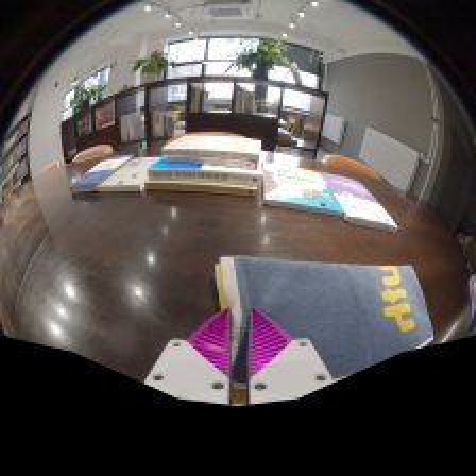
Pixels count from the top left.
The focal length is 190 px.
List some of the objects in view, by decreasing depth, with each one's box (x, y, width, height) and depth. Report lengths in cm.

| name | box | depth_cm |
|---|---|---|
| dark wooden bookshelf | [62, 74, 265, 88] | 392.8 |
| white radiator | [323, 115, 23, 29] | 340.1 |
| orange chair | [323, 155, 59, 26] | 71.2 |
| orange chair | [72, 144, 41, 18] | 69.2 |
| thick white book | [98, 157, 59, 34] | 41.6 |
| colorful illustrated book | [264, 164, 80, 51] | 40.7 |
| thick white book | [162, 134, 99, 28] | 38.1 |
| purple and white book | [321, 172, 76, 60] | 37.8 |
| cream book | [144, 181, 113, 15] | 37.4 |
| thick white book | [166, 155, 91, 15] | 36.8 |
| blue book | [70, 155, 64, 38] | 36.5 |
| thick white book | [149, 155, 115, 30] | 36.1 |

